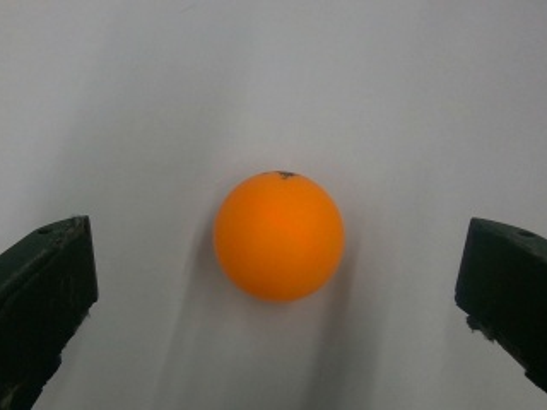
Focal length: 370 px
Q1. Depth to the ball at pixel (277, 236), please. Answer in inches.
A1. In this image, the depth of the ball at pixel (277, 236) is roughly 4.1 in.

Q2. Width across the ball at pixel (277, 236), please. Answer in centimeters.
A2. To grasp the ball at pixel (277, 236), the gripper must open about 3.9 cm.

